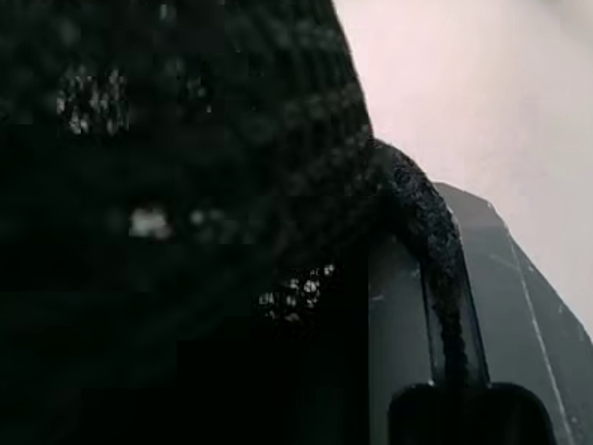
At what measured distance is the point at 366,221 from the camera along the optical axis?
7.3 centimetres

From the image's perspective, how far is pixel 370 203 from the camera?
0.07 metres

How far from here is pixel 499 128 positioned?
0.30 m

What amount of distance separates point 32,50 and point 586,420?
0.06 m

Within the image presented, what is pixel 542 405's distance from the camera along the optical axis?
0.180ft

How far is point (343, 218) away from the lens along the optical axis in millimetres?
69

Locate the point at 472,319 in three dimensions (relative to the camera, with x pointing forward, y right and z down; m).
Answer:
(0.061, 0.018, 0.010)

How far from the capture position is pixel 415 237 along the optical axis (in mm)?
68

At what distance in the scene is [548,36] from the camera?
361mm

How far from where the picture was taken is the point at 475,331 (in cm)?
6.0

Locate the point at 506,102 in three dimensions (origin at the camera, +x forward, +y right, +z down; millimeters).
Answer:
(313, 117, -67)

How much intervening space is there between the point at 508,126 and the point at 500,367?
275mm

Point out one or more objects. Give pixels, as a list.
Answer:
- thick braided cord [438,262]
- black drawstring pouch [86,113]

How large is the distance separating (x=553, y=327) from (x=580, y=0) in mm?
429
